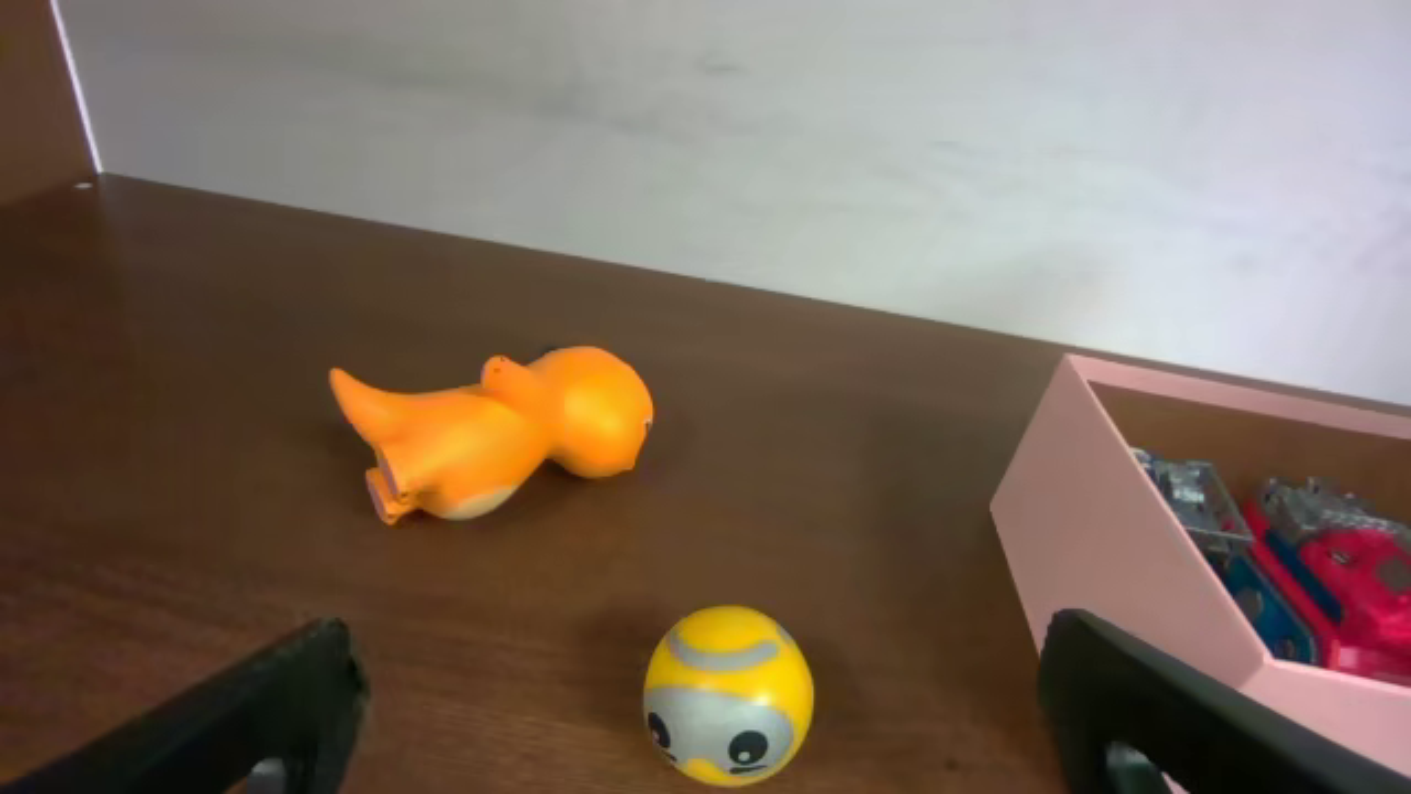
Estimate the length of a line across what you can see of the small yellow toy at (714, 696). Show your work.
Actual size ~ 5.5 cm
Edges: (644, 696), (812, 696)
Apparent size = 812 - 644 = 168 px
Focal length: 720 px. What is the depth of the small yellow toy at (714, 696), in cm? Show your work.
Distance from the camera = focal length * actual size / apparent size = 720 * 5.5 / 168 = 23.6 cm
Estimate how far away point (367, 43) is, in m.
0.554
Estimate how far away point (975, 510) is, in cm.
40.7
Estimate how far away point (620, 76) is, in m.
0.550
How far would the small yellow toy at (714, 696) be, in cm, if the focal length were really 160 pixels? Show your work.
Distance from the camera = focal length * actual size / apparent size = 160 * 5.5 / 168 = 5.2 cm
